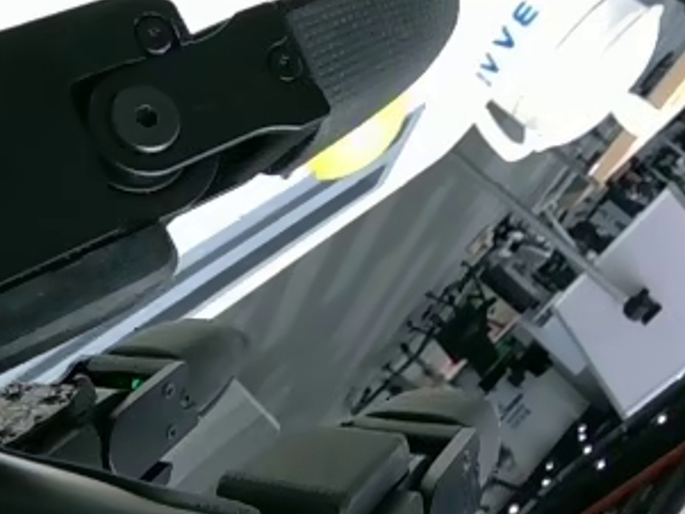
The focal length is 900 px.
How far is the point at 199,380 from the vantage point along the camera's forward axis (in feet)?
0.48

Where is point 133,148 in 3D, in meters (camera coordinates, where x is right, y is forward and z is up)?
(-0.019, 0.082, 0.010)

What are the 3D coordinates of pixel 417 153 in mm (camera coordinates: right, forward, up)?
(59, 715, 81)

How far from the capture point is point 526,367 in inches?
222.05

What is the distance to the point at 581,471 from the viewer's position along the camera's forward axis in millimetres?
5748

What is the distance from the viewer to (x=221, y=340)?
151mm

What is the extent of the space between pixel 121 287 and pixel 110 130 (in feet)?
0.05

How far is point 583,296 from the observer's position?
1797mm

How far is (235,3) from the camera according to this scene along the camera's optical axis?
0.36 m

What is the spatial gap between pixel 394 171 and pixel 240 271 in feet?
0.56

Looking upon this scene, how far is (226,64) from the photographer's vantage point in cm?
8.9

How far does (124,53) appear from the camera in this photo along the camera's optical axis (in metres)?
0.09

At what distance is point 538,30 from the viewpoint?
1.499ft

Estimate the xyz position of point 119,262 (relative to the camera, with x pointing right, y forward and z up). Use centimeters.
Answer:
(-2.1, 8.4, -0.1)

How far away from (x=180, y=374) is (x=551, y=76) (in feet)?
1.19
